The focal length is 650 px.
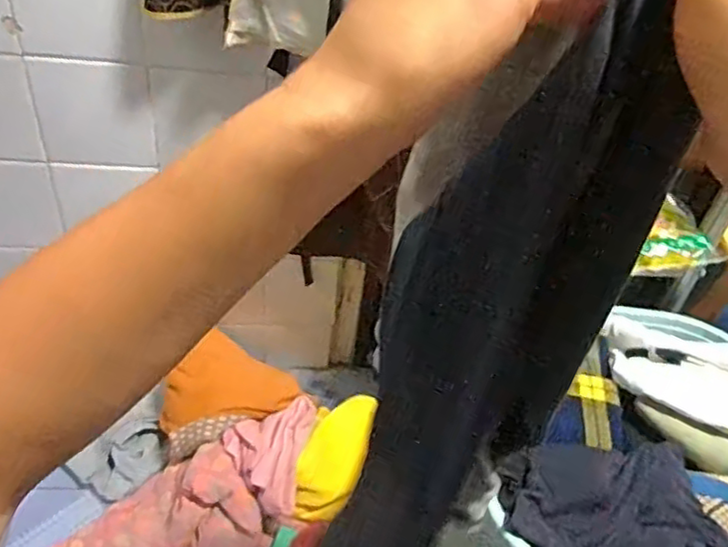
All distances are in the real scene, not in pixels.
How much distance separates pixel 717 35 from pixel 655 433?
647 mm

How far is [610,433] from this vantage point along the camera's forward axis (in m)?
0.736

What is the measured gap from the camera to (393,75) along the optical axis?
7.68 inches

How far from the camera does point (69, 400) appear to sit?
9.42 inches

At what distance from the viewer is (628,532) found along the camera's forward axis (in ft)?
2.183

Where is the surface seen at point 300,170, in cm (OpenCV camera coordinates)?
(-2.1, -3.3, 20.9)

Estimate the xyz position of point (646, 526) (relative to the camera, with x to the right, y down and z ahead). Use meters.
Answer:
(0.298, 0.267, 0.672)

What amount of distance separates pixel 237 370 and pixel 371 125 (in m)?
0.930

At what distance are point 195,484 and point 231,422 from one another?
0.098 metres

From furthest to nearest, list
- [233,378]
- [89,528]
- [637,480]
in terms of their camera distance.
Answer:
[233,378] > [89,528] > [637,480]

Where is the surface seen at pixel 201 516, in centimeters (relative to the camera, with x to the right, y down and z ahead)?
(-22.8, 33.9, 88.7)

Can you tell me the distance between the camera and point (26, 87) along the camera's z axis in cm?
83.2

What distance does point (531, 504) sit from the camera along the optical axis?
26.18 inches

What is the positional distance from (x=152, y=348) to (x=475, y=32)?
0.518ft

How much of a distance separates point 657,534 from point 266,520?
527 millimetres

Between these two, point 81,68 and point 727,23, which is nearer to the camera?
point 727,23

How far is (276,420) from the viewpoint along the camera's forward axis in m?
0.944

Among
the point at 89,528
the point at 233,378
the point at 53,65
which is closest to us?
the point at 53,65

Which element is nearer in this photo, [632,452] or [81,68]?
[632,452]

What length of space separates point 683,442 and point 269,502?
0.531m

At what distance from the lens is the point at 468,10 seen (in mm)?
191

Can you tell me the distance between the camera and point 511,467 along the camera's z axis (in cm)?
69.3

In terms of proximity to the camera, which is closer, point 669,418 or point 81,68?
point 669,418
